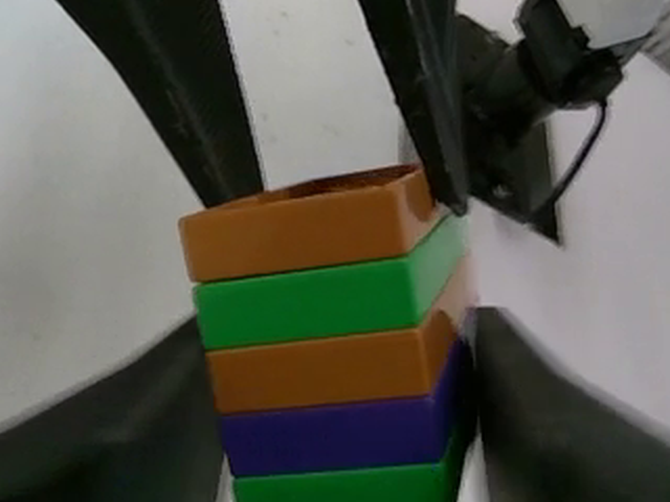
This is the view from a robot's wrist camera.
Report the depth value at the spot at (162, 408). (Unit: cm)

Roughly 10.2 cm.

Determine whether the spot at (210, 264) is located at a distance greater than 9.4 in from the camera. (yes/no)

No.

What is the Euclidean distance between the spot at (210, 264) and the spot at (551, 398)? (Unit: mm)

Roughly 50 mm.

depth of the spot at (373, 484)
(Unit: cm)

Roughly 11.5 cm.

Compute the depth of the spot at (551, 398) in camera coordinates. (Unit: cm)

Roughly 9.7 cm.

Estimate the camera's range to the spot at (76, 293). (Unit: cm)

Roughly 40.0 cm.

